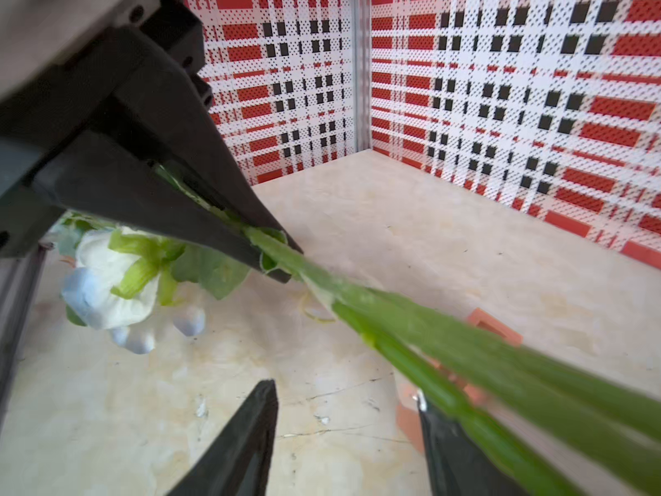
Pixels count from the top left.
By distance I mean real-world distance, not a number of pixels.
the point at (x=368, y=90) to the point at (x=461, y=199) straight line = 39 cm
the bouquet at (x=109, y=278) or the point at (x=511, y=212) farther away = the point at (x=511, y=212)
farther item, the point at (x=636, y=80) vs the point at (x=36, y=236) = the point at (x=636, y=80)
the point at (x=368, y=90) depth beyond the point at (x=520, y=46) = 31 cm
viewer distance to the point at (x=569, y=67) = 39 cm
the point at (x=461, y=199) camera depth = 54 cm
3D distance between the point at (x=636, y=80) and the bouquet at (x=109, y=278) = 59 cm
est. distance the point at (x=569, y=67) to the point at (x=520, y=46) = 8 cm
